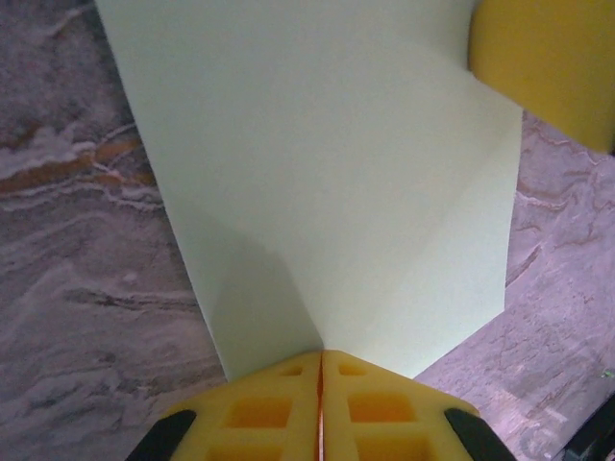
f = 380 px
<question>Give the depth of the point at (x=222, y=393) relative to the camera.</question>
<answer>7 cm</answer>
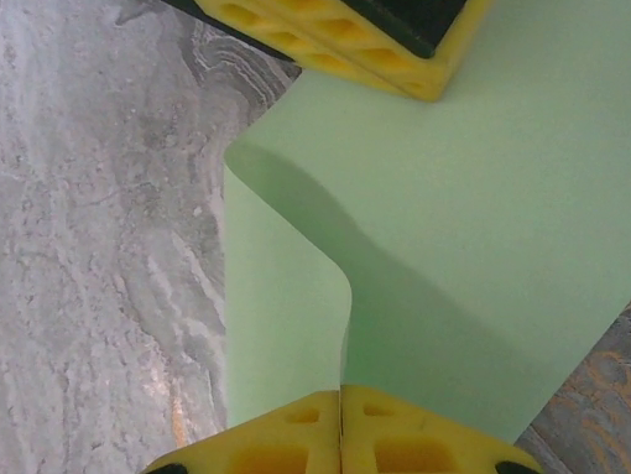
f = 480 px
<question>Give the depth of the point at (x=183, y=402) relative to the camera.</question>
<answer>13 cm</answer>
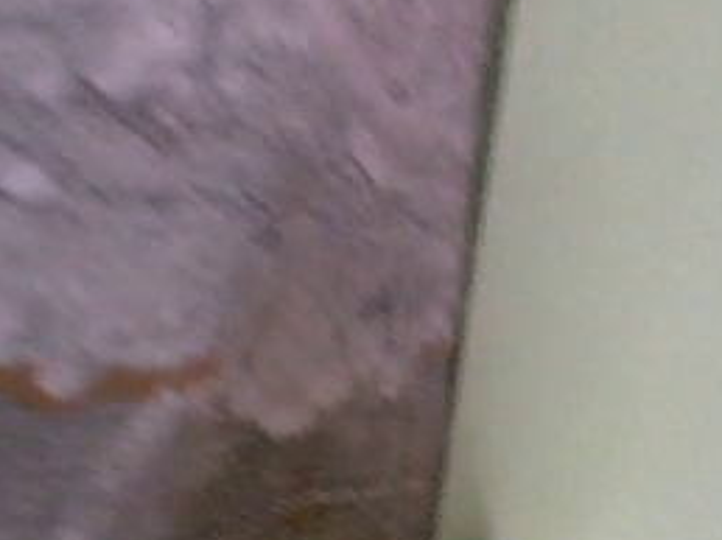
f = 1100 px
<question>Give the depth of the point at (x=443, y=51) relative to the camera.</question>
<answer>7 cm</answer>
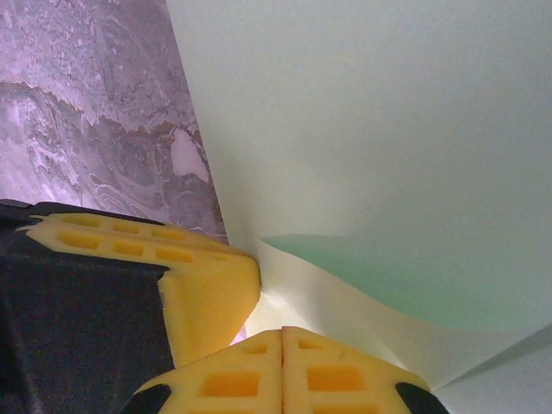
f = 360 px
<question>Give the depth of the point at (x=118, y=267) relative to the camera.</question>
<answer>8 cm</answer>
